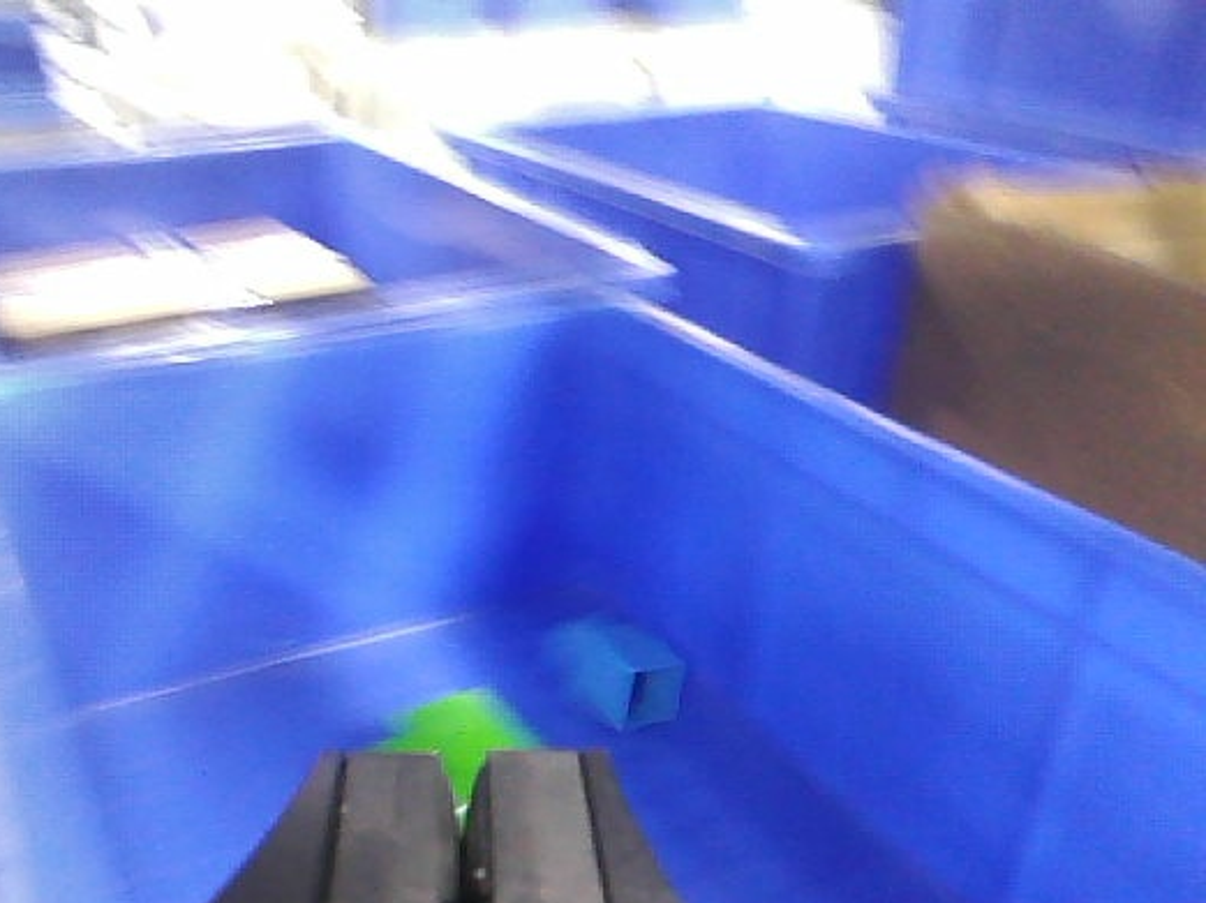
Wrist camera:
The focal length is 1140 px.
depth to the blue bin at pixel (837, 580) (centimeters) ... 44.4
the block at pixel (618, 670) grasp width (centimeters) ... 4.8
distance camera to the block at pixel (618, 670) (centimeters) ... 50.8
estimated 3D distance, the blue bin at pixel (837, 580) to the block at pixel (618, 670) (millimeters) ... 108
